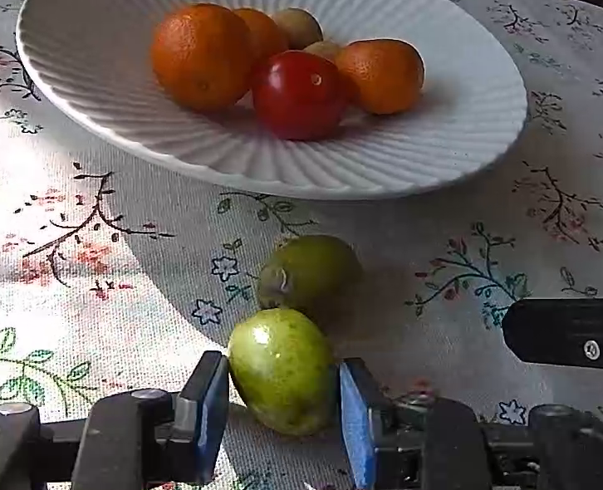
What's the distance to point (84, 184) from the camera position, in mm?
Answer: 203 millimeters.
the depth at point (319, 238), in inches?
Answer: 7.2 inches.
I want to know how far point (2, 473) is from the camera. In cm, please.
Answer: 7.4 centimeters.
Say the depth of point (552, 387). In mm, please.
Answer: 184 millimeters.
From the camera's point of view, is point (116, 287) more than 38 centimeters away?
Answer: No.
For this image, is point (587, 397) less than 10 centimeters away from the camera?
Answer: No.
